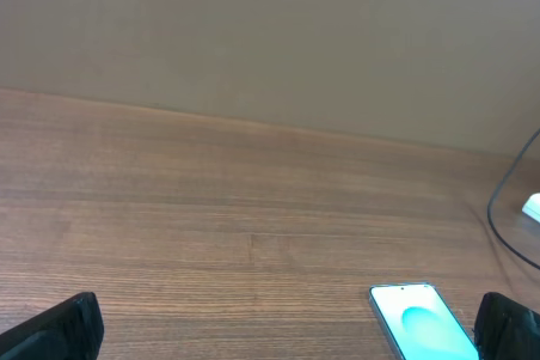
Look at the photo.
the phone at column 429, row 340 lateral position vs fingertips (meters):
0.11 to the right
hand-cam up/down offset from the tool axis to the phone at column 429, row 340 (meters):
0.18 down
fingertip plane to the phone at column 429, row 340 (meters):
0.15
